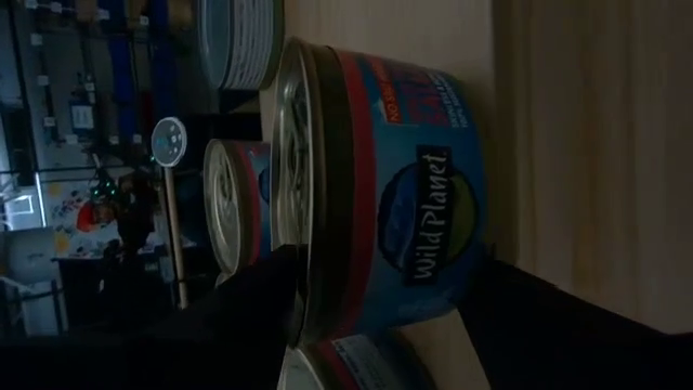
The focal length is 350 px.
**Question:** Could you estimate how far the shelf board located at (x=586, y=129) is from the camera in millimeters?
**Answer:** approximately 215 mm

**Question:** Tell me which of the blue-and-red-labelled gold-lidded tin located at (x=391, y=195) and the point at (x=606, y=285) sits nearer to the lens.
**Answer:** the blue-and-red-labelled gold-lidded tin located at (x=391, y=195)

**Question:** Can you tell how far the point at (x=89, y=93) is from the camera in millimeters?
**Answer:** approximately 3052 mm

**Question:** Give the depth of the point at (x=381, y=107) relative to the camera. Give it in millimeters.
**Answer:** approximately 85 mm

**Question:** Distance of the point at (x=408, y=226) from camera < 100 mm? (yes/no)
**Answer:** yes

**Question:** Give the depth of the point at (x=51, y=119) relative to the camera. Give it in millimeters.
**Answer:** approximately 2931 mm

